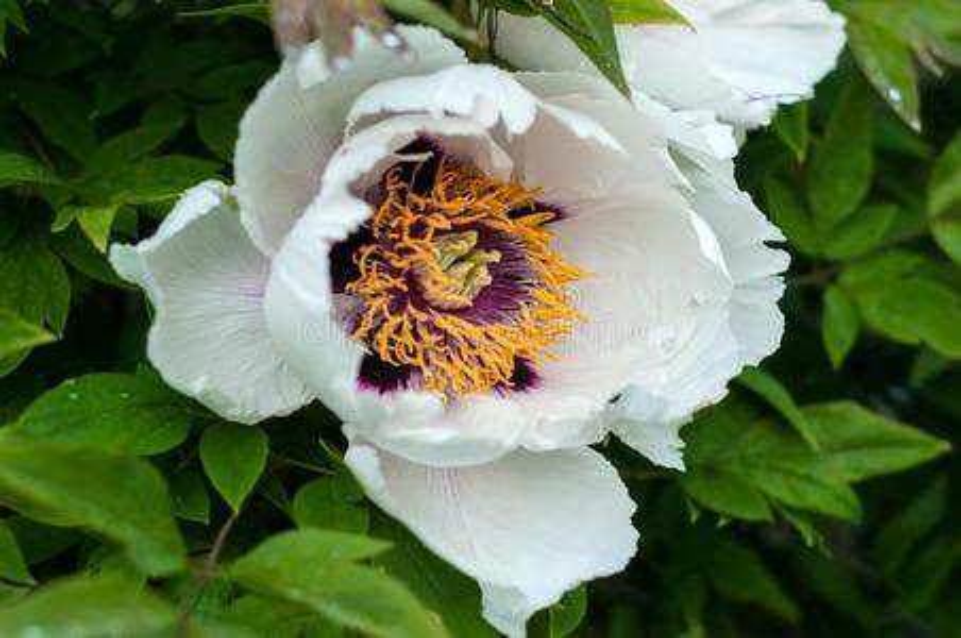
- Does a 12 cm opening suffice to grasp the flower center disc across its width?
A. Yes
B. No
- A. Yes
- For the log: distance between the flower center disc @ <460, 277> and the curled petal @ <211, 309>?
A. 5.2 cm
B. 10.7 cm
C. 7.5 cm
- C. 7.5 cm
